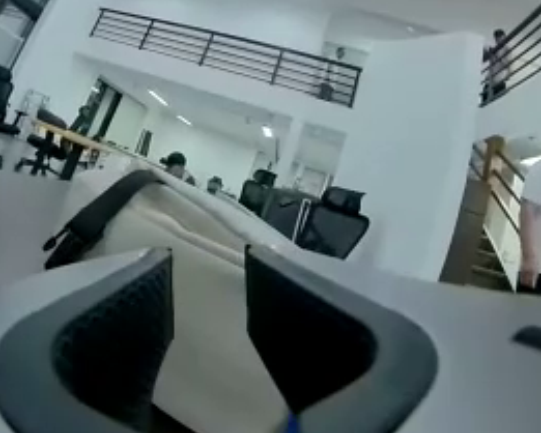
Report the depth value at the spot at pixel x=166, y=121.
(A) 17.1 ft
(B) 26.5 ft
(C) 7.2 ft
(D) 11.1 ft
B
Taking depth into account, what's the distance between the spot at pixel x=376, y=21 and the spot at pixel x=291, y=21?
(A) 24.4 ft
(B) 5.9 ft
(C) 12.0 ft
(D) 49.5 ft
B
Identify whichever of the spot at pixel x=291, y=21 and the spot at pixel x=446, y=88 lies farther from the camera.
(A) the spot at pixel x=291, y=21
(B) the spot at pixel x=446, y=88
A
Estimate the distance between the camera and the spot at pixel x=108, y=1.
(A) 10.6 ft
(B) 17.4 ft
B
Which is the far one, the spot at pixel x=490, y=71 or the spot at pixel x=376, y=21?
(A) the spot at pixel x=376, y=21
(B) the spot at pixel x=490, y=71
A
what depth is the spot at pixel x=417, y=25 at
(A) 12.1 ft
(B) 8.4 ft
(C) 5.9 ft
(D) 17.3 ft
D
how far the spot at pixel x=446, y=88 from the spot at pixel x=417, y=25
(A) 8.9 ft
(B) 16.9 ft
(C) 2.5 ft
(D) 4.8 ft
B
